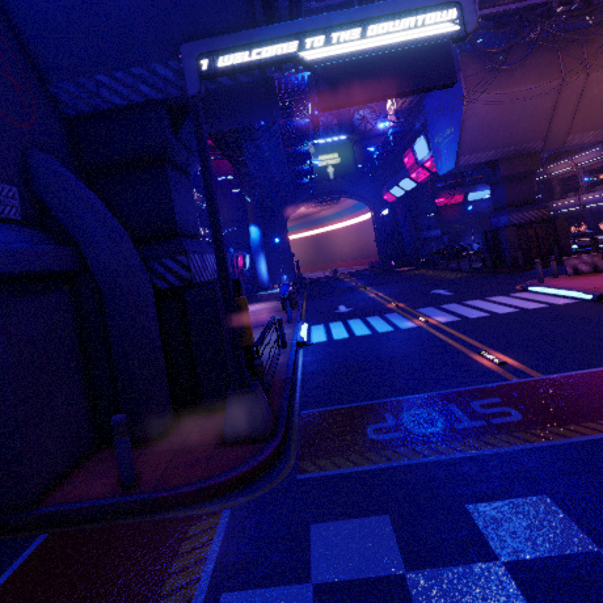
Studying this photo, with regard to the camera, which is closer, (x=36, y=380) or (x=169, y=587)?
(x=169, y=587)

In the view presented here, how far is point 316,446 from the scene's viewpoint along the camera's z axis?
7438 millimetres

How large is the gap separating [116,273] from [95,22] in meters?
5.17

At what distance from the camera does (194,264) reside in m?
10.2

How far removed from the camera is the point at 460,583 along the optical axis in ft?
13.9

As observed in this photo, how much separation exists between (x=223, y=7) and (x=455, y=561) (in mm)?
9640

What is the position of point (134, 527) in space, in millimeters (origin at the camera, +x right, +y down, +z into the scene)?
(-2255, 2985, 5875)

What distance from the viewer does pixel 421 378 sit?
10.1m

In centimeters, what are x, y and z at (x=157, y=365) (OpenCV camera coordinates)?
(-294, 125, 858)

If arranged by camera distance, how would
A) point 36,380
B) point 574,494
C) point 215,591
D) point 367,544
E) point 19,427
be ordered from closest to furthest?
point 215,591
point 367,544
point 574,494
point 19,427
point 36,380

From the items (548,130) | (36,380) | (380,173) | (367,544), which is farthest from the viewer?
(380,173)

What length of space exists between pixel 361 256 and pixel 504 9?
2103 inches

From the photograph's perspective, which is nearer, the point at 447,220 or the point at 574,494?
the point at 574,494

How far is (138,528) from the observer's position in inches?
230

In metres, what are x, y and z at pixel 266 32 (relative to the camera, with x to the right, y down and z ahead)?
(-0.63, -4.90, 7.09)

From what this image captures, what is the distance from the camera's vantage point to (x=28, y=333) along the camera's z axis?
669cm

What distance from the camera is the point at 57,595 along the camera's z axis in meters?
4.82

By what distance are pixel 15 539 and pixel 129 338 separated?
331cm

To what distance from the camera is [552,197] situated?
54.5 metres

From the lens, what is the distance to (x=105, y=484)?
6795mm

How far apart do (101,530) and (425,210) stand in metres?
54.5

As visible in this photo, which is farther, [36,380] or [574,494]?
[36,380]

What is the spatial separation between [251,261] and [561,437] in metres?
49.7
